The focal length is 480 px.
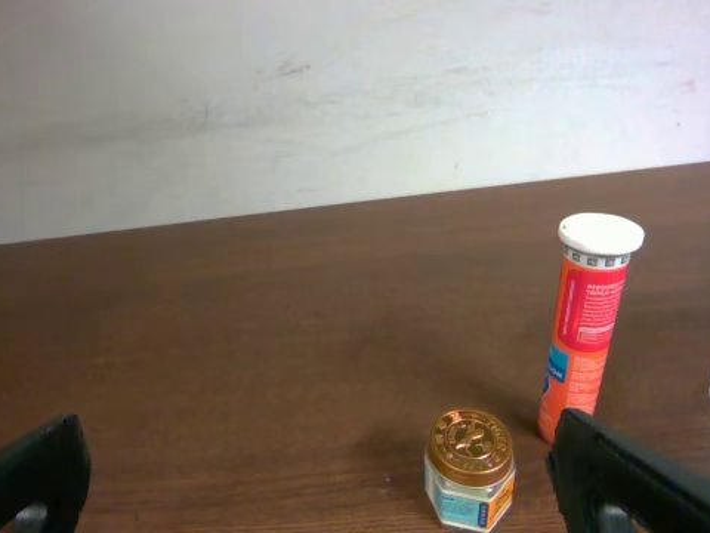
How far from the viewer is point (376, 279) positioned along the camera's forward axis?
46.5 cm

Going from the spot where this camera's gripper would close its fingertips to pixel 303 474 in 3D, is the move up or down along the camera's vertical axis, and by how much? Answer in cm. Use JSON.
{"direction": "down", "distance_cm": 8.9}

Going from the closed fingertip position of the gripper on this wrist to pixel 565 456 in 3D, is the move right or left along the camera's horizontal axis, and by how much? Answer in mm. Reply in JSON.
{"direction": "right", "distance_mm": 47}

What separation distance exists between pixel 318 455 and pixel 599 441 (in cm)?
23.6

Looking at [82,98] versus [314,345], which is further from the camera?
[82,98]

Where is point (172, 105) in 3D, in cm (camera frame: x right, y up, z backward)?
(-22.3, 19.5, -57.0)

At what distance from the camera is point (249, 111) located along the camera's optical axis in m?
0.578

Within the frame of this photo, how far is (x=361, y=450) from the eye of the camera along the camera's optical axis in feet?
0.965

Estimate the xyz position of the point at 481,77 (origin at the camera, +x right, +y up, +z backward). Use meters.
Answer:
(0.147, 0.221, -0.572)

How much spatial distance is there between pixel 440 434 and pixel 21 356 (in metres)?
0.384

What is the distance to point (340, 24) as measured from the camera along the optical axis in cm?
53.7

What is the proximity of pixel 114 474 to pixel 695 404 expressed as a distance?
0.363 m

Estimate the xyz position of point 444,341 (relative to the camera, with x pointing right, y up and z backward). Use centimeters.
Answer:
(6.9, -5.8, -37.7)

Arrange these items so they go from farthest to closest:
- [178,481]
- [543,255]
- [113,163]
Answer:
[113,163], [543,255], [178,481]

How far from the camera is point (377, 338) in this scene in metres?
0.388

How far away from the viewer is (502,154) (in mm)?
617

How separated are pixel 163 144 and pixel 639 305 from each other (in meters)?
0.541

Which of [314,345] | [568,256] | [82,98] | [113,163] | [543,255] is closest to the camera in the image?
[568,256]

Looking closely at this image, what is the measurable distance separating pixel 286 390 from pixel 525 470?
164 millimetres

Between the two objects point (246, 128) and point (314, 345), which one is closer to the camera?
point (314, 345)

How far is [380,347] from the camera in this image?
378 millimetres

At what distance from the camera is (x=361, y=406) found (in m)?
0.326

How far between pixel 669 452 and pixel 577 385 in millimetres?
74

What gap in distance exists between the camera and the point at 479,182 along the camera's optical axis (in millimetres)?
635

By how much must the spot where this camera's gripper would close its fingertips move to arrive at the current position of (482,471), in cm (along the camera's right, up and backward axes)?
(6.4, -5.7, -12.1)

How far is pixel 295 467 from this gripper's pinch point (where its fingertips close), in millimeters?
213
